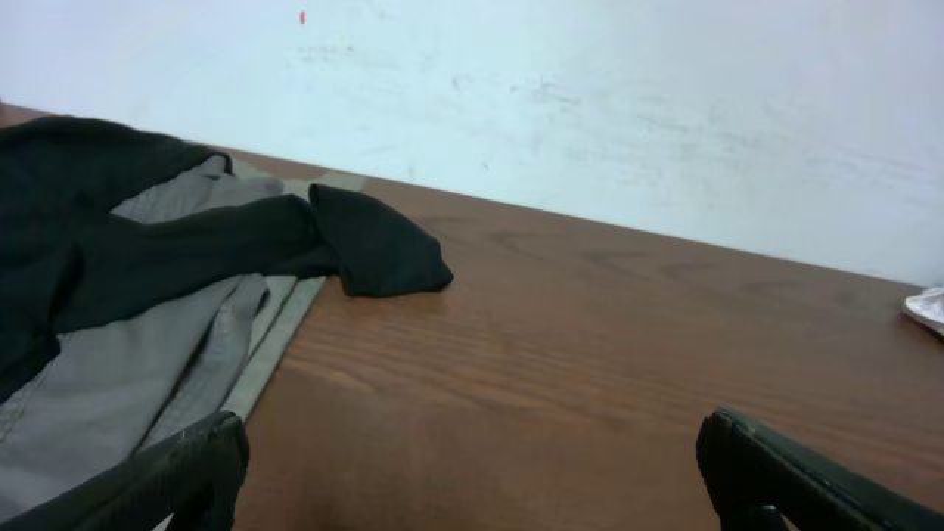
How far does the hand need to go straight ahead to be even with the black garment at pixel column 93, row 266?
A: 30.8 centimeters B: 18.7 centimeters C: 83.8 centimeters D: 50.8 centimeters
B
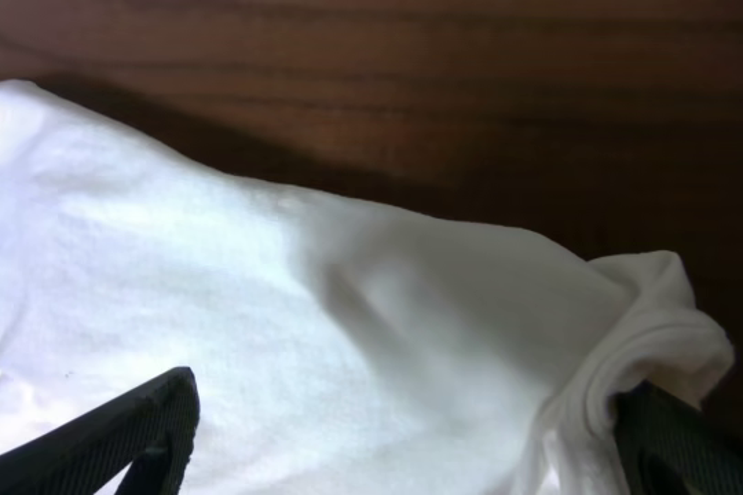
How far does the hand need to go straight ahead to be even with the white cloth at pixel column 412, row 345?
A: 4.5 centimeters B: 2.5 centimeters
B
